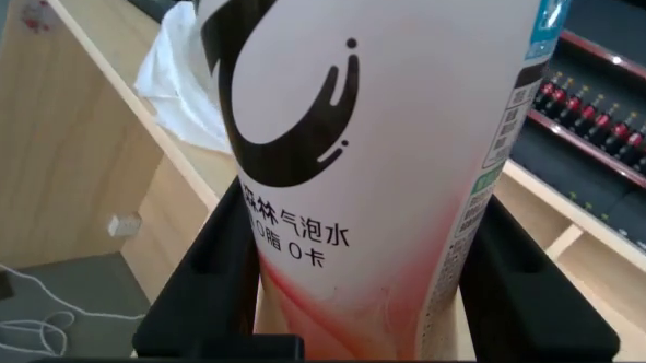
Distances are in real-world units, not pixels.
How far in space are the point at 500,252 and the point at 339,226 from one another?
0.04 metres

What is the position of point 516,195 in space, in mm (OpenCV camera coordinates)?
(349, 25, 637)

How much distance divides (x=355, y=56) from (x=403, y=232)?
3.4 cm

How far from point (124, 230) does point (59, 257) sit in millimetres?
212

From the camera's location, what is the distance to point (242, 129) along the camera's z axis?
6.8 centimetres

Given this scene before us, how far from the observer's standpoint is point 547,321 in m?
0.07

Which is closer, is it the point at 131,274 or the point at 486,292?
the point at 486,292

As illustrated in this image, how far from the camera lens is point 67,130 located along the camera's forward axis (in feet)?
3.23

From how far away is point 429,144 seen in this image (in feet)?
0.20

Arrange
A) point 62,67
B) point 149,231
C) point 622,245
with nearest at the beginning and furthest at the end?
point 622,245
point 62,67
point 149,231

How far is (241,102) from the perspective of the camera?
65 mm

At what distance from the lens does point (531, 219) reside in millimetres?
622

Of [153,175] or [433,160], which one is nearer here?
[433,160]

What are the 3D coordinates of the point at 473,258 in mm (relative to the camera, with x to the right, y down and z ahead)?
(39, 20, 92)

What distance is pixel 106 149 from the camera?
1.09 meters

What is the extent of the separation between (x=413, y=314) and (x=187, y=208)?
1.27 metres

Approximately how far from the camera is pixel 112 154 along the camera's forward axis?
1.11m

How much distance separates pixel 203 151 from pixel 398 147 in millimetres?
412

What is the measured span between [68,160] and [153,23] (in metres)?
0.51

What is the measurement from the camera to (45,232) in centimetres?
113.9

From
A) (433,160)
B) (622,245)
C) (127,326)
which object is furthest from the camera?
(127,326)

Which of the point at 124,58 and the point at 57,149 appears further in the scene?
the point at 57,149

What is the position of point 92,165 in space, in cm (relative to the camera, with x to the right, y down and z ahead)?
(-70.2, -4.8, 109.4)
